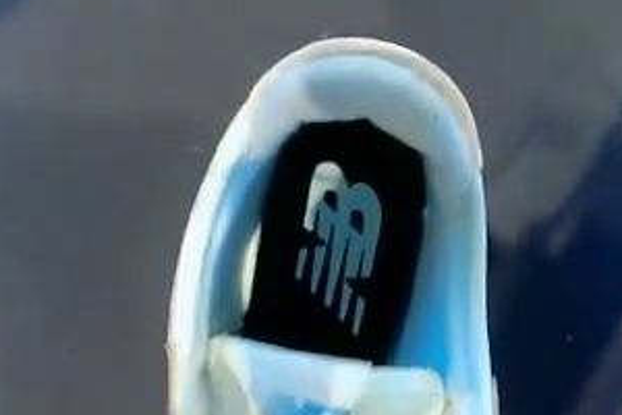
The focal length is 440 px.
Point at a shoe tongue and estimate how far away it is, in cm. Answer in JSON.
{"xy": [303, 393], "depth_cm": 10.8}
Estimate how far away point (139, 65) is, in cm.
18.9
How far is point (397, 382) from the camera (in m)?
0.110
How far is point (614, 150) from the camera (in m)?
0.192
